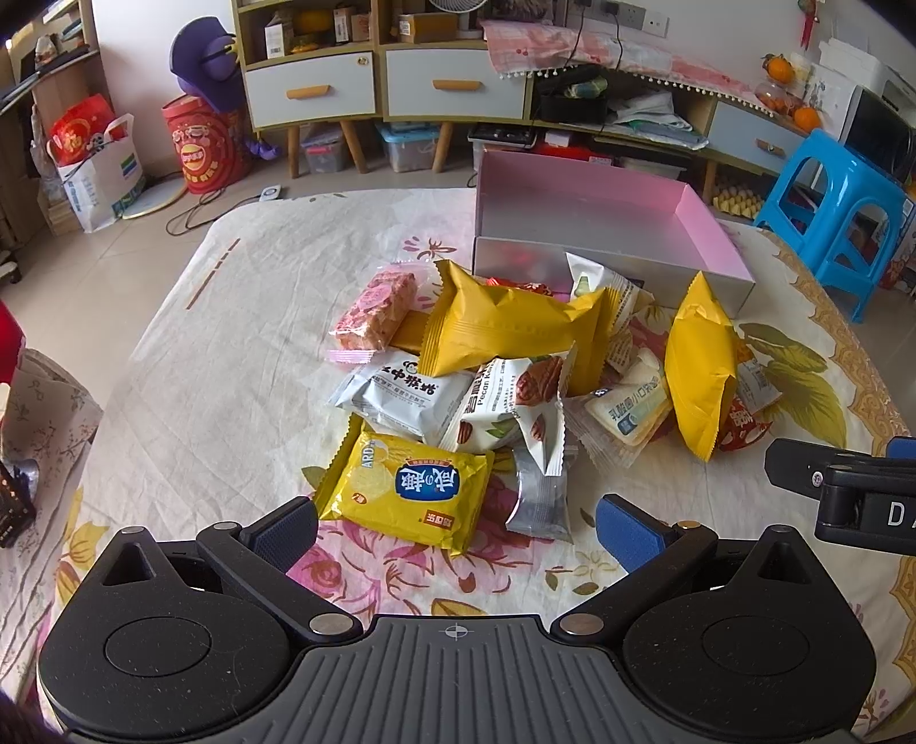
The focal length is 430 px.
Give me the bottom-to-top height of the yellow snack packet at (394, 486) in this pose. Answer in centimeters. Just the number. 2.1
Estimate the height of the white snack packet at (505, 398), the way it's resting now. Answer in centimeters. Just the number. 5.3
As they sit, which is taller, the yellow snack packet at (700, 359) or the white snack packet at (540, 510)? yellow snack packet
